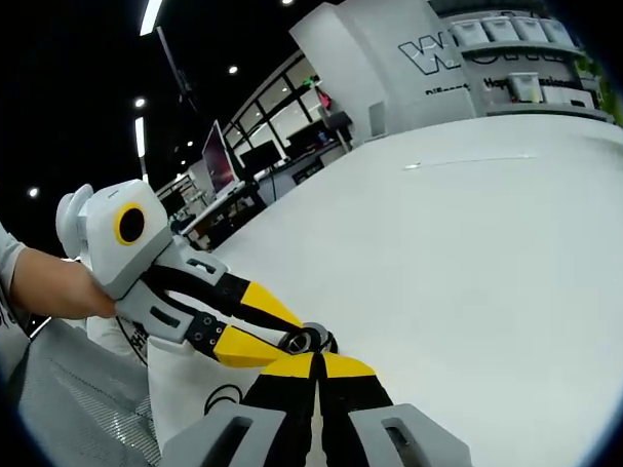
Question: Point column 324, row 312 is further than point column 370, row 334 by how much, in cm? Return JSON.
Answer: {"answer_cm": 4.1}

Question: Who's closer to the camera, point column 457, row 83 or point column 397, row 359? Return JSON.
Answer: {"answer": "point column 397, row 359"}

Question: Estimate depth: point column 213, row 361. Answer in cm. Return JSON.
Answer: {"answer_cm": 17.8}

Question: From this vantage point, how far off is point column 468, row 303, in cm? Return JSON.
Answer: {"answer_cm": 11.2}

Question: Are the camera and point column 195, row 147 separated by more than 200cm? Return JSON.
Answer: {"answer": true}

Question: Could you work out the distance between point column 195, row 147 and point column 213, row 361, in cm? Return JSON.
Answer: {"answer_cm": 528.2}

